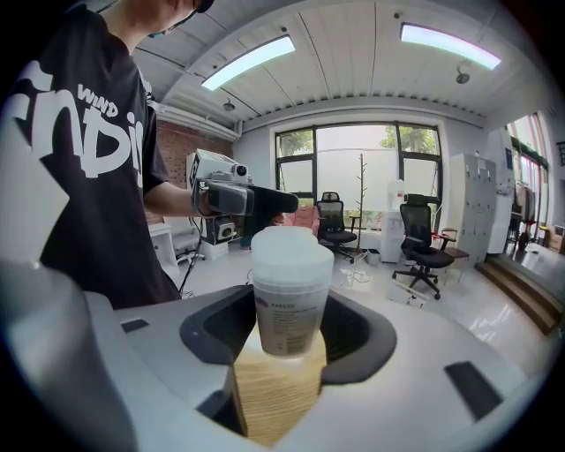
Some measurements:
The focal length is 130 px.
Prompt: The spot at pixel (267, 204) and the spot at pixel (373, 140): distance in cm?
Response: 308

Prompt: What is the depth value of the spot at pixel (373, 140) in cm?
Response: 214

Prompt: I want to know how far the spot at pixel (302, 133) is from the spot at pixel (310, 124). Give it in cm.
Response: 28

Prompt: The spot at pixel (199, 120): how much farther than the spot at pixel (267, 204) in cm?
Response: 168

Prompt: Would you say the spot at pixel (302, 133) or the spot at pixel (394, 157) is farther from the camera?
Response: spot at pixel (302, 133)

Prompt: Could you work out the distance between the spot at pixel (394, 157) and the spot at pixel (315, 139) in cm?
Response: 167

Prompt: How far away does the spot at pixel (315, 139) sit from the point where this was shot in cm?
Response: 259

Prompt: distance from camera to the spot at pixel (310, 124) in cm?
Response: 252

